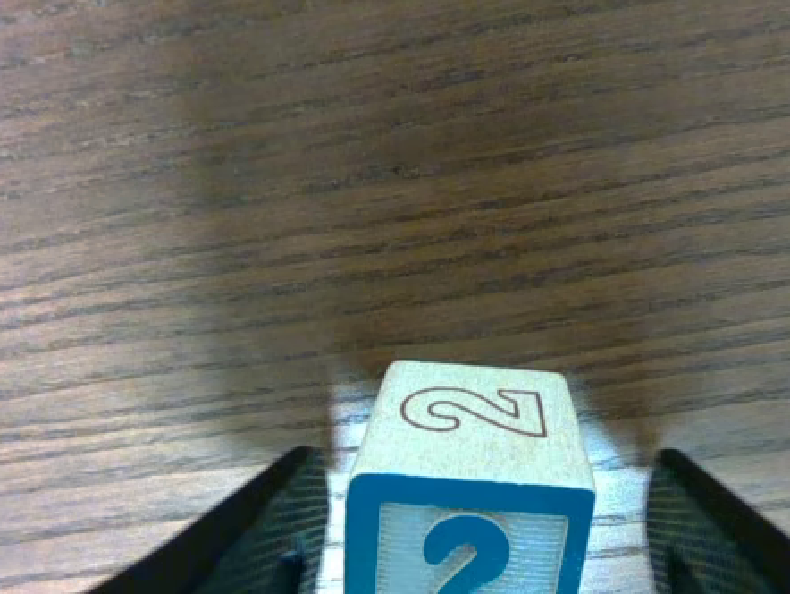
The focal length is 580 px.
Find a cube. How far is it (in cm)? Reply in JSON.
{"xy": [470, 496], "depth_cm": 6.7}
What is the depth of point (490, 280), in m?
0.10
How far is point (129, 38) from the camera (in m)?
0.09
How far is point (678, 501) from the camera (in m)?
0.08
